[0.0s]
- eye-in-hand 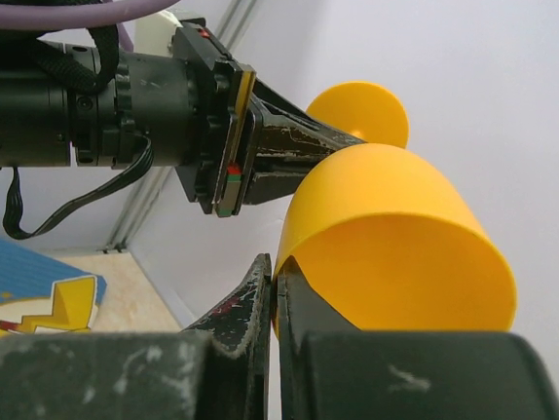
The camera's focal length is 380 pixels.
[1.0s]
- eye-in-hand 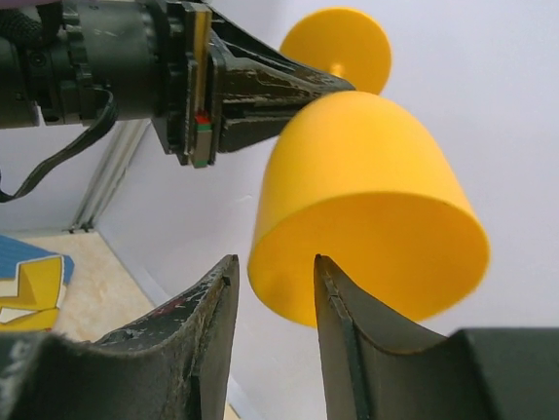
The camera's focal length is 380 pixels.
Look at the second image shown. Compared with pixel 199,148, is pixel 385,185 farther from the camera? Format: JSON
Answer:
{"value": false}
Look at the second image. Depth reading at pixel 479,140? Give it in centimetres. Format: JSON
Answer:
{"value_cm": 43.3}
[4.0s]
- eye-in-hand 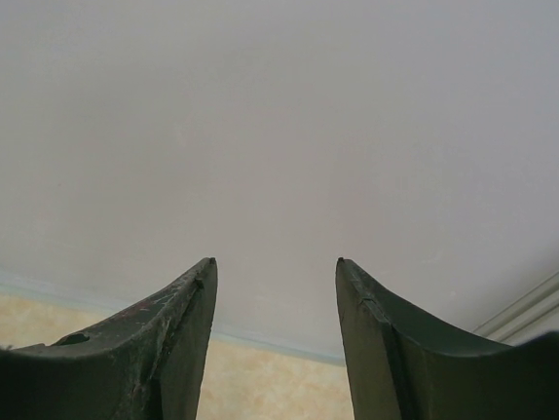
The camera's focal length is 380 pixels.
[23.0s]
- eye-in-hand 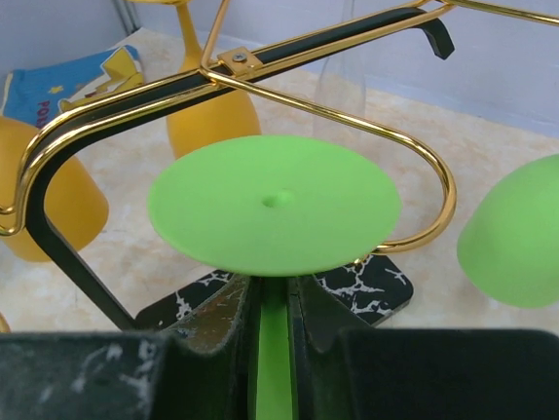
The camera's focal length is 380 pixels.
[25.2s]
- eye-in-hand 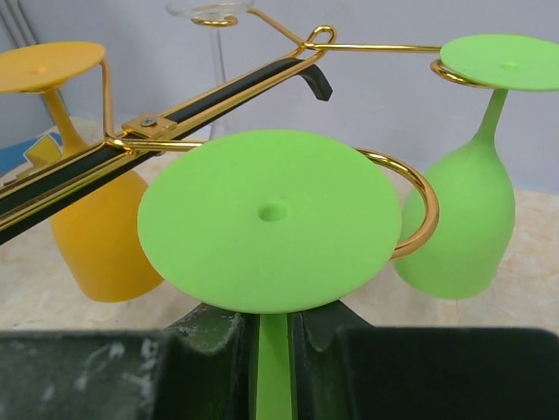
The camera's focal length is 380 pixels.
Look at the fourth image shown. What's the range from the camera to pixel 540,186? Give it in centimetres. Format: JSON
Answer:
{"value_cm": 22.5}
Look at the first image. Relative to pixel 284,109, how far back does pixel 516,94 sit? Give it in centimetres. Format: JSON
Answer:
{"value_cm": 18.7}
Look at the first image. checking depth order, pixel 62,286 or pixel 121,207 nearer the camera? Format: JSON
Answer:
{"value": "pixel 62,286"}
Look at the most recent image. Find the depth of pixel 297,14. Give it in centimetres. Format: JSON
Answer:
{"value_cm": 55.5}
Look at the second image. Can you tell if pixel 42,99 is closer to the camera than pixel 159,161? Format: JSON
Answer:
{"value": true}
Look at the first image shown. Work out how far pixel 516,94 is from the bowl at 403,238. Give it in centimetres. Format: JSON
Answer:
{"value_cm": 34.2}
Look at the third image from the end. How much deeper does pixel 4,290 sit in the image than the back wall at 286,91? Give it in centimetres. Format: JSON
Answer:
{"value_cm": 15.6}
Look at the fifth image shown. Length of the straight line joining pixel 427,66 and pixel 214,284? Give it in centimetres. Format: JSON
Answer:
{"value_cm": 53.4}
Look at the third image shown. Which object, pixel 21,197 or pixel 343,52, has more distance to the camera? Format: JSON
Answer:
{"value": "pixel 21,197"}
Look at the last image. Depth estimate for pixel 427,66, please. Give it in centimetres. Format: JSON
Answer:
{"value_cm": 52.7}
